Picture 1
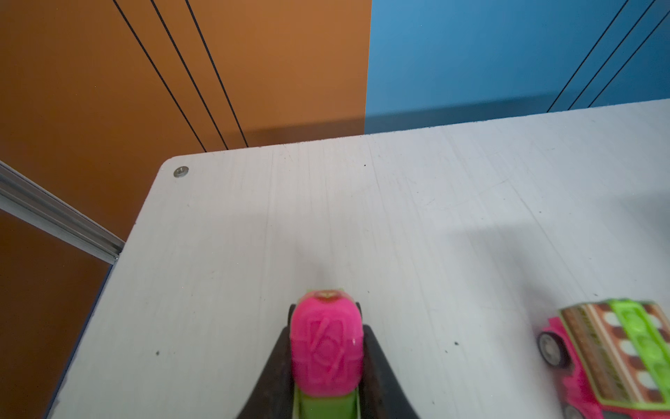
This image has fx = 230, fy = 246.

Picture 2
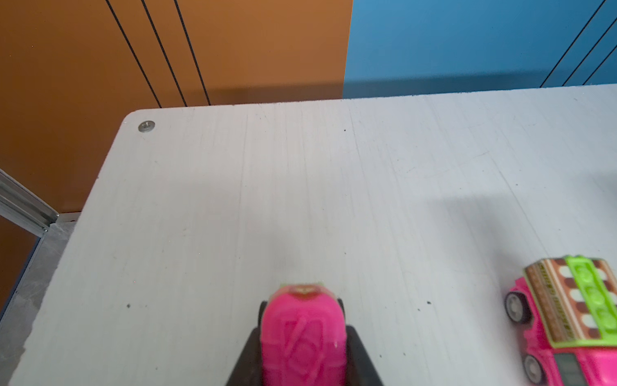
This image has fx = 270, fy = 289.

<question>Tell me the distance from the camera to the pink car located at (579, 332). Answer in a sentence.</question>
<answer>The camera depth at the pink car located at (579, 332) is 3.9 in.</answer>
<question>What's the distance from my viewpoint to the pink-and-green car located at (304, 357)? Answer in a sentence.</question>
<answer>The z-distance from the camera to the pink-and-green car located at (304, 357) is 2.8 in.</answer>
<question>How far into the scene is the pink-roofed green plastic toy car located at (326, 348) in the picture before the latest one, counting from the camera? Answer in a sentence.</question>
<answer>Measured from the camera, the pink-roofed green plastic toy car located at (326, 348) in the picture before the latest one is 2.8 in away.</answer>
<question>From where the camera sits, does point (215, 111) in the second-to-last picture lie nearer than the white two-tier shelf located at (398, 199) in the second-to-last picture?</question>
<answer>no</answer>
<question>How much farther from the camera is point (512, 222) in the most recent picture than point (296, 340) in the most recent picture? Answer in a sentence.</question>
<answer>Point (512, 222) in the most recent picture sits deeper in the scene than point (296, 340) in the most recent picture, by 3.5 in.</answer>
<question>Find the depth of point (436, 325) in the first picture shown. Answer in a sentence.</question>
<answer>Measured from the camera, point (436, 325) in the first picture shown is 4.6 in away.</answer>
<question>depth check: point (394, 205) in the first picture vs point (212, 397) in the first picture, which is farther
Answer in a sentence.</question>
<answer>Between point (394, 205) in the first picture and point (212, 397) in the first picture, the greater distance from the camera belongs to point (394, 205) in the first picture.</answer>
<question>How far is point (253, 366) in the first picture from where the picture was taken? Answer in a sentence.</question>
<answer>The camera's distance to point (253, 366) in the first picture comes out to 4.4 in.</answer>
